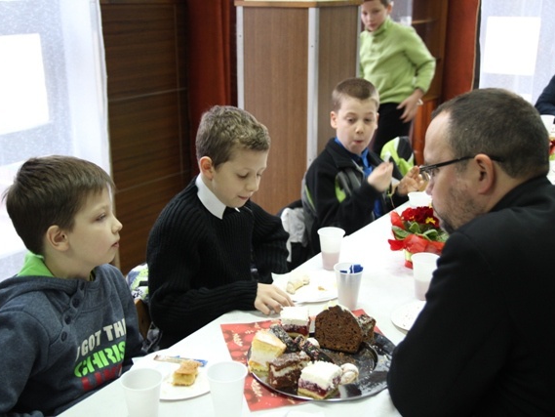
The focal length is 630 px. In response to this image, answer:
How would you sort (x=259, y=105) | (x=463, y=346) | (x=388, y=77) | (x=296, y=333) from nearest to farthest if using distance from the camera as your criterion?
(x=463, y=346)
(x=296, y=333)
(x=259, y=105)
(x=388, y=77)

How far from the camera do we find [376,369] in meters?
1.45

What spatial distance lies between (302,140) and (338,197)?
109 centimetres

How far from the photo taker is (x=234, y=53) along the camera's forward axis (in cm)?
424

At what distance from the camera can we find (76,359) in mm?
1529

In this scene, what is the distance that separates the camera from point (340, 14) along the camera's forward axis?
148 inches

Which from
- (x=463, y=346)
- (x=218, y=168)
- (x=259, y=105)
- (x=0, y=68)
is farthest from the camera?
(x=259, y=105)

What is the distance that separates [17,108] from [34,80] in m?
0.19

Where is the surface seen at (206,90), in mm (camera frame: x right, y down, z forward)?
(-454, -752, 4019)

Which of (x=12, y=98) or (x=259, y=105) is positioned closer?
(x=12, y=98)

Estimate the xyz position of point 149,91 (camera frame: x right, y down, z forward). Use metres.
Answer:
(-0.77, -0.70, 3.78)

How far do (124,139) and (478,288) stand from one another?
289cm

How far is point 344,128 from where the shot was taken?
2.84m

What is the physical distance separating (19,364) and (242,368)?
49 cm

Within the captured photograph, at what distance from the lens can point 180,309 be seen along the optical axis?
1.78 meters

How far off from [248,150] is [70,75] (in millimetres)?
1773

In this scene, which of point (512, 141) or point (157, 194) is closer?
point (512, 141)

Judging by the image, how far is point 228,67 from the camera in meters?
4.07

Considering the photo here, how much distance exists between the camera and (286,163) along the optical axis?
12.6ft

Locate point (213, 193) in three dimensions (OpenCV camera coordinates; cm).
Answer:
(-20, -5, 197)

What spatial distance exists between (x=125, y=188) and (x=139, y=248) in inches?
16.9

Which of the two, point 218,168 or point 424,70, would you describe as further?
point 424,70

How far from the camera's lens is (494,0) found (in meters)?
5.95
